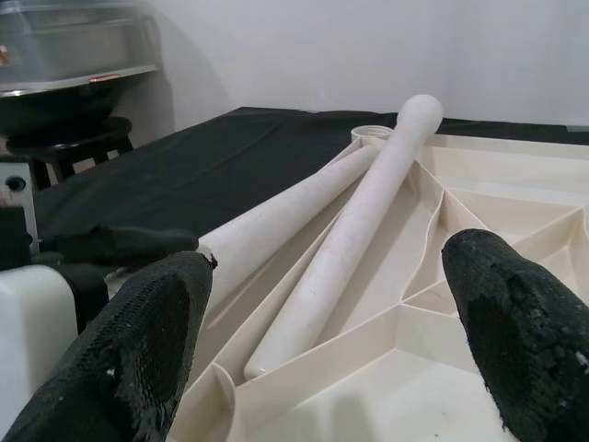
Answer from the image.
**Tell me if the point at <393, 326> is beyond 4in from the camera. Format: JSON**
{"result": true}

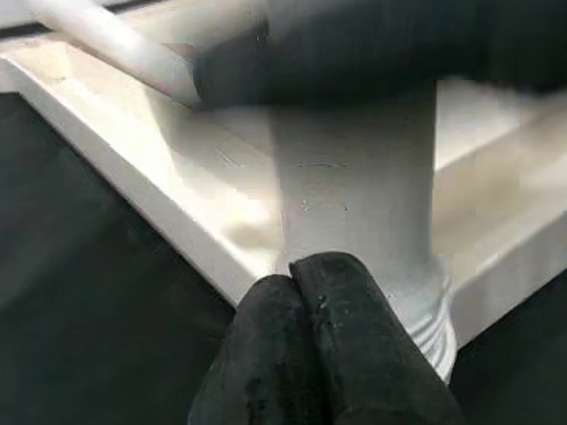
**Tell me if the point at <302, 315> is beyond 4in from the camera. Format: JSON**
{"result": false}

